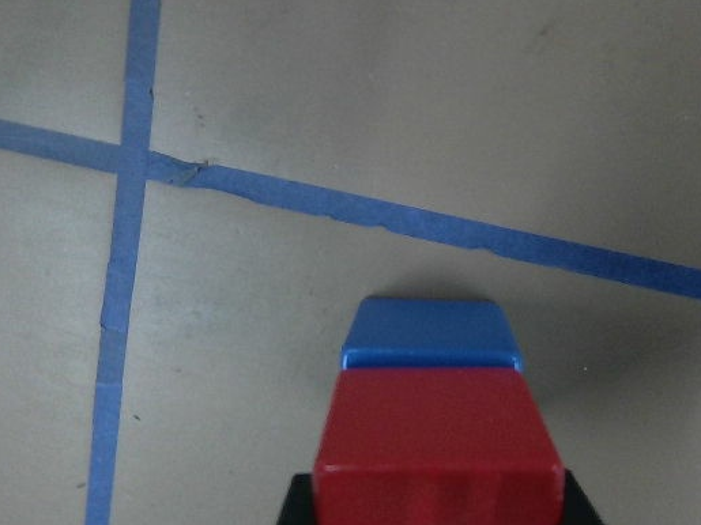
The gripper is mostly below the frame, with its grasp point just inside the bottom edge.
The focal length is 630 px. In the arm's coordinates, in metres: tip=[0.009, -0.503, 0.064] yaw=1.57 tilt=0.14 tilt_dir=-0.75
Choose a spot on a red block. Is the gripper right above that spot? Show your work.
Red block: pixel (438, 473)
Where the gripper would land: (430, 509)
Offset right in the image ≈ 0.002 m
Offset up in the image ≈ 0.022 m
Image right, in the arm's axes = (cos(yaw), sin(yaw)) = (cos(1.57), sin(1.57)) = (0.001, 1.000)
Image up, in the arm's axes = (-sin(yaw), cos(yaw)) = (-1.000, 0.001)
Move = offset right · image right + offset up · image up = 0.002 · (0.001, 1.000) + 0.022 · (-1.000, 0.001) = (-0.022, 0.002) m
Goal = tip + move = (0.009, -0.503) + (-0.022, 0.002) = (-0.013, -0.501) m
Length of the move = √((-0.022)² + 0.002²) = 0.022 m
Lined up (within 0.02 m)? 0.022 ≥ 0.02, so no
